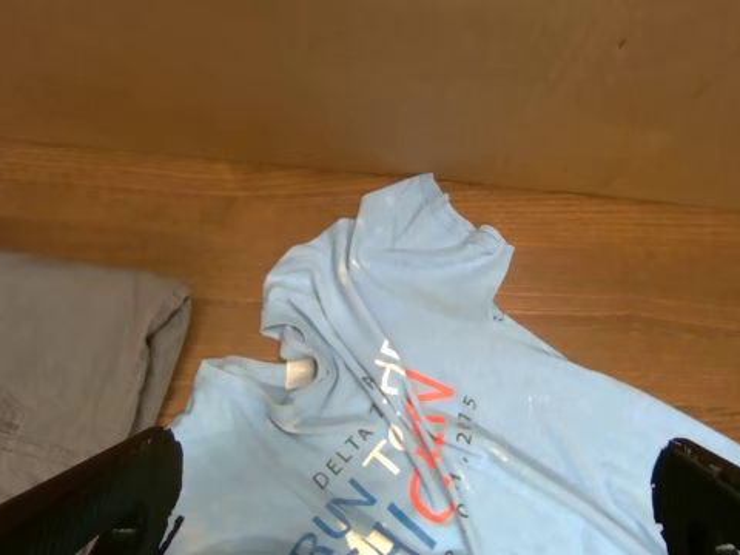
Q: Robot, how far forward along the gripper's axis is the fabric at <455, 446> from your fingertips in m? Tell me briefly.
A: Looks like 0.301 metres.
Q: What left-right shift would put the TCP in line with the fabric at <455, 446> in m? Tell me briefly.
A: I'd say 0.033 metres right.
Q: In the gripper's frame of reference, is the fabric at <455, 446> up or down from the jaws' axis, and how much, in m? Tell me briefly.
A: It's 0.293 metres down.
